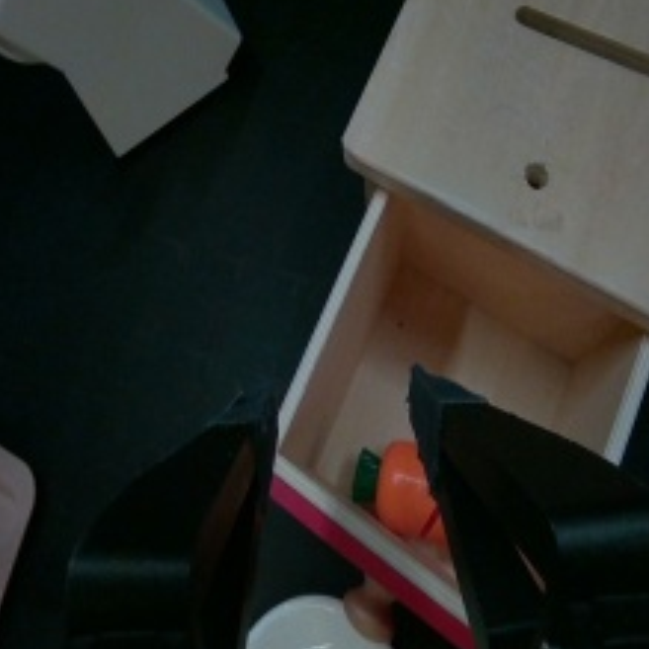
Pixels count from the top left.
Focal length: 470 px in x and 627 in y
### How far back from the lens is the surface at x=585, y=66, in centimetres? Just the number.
19.3

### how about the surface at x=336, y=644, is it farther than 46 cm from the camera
no

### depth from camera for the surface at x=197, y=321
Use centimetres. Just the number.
31.5

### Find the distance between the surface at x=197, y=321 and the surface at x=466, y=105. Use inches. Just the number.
7.9

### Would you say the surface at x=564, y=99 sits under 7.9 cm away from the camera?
no

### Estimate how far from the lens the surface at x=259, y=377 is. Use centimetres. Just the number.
29.8

